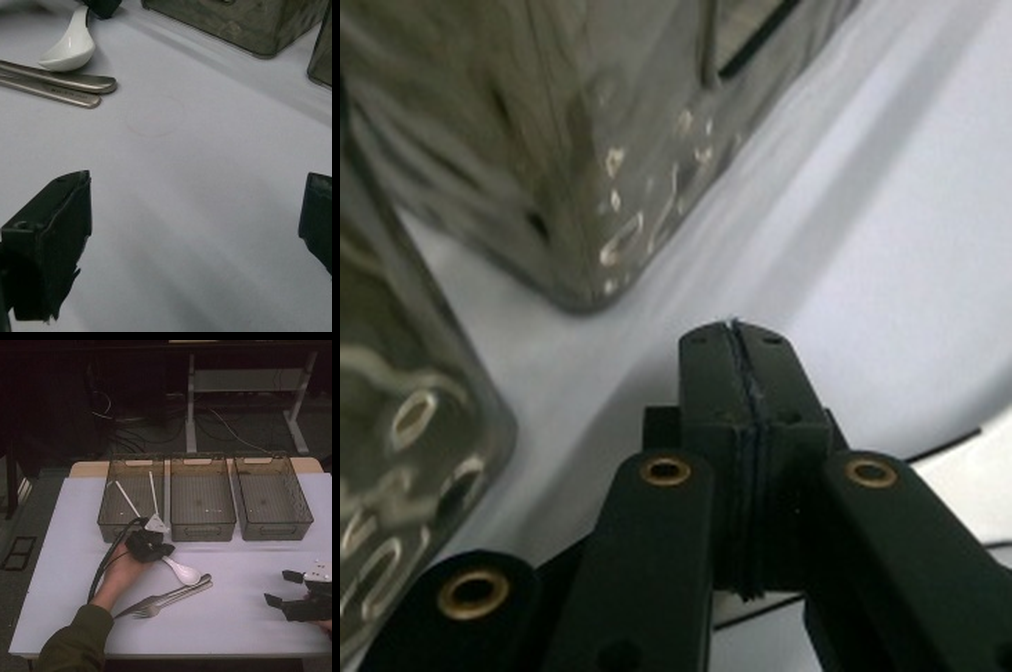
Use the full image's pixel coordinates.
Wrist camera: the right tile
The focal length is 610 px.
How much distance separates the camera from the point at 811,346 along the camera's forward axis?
11.9 centimetres

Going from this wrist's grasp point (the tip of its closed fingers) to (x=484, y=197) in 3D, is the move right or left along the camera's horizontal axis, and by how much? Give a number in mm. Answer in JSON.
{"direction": "left", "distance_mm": 41}

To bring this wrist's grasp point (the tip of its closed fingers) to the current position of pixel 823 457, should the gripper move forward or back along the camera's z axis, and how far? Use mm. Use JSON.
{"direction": "back", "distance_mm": 37}

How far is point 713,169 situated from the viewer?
0.422ft

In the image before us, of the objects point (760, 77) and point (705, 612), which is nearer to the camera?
point (705, 612)

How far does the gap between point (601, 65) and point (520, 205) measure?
0.03 metres

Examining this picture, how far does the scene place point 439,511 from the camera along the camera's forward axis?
0.09m

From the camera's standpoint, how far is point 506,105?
0.238ft

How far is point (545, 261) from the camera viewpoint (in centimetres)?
10.8

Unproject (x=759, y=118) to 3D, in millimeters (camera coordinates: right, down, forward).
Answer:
(19, -50, 138)

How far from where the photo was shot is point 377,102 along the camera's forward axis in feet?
0.30

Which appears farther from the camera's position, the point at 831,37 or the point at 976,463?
the point at 831,37

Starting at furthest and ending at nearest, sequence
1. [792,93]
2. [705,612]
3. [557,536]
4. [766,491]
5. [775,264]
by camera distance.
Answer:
[792,93]
[775,264]
[557,536]
[766,491]
[705,612]

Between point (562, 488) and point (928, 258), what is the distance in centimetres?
8.8

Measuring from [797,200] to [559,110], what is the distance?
2.87 inches

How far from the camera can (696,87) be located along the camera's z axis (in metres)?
0.10

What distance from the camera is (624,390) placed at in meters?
0.12

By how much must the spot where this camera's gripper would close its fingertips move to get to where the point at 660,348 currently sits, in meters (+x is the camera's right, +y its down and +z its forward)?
(-0.013, -0.004, 0.006)

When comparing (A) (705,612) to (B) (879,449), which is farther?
(B) (879,449)

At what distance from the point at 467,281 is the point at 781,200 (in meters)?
0.07

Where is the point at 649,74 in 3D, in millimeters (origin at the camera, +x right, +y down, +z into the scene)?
(-4, -36, 83)

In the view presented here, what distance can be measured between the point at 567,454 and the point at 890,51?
0.420 feet

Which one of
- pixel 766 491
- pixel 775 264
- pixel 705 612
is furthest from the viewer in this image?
pixel 775 264

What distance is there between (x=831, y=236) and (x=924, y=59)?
0.06 m

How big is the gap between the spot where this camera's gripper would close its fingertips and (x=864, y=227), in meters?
0.05

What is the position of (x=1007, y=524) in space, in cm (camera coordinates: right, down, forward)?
(4.8, 2.7, 8.8)

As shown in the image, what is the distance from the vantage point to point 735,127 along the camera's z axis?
0.13 meters
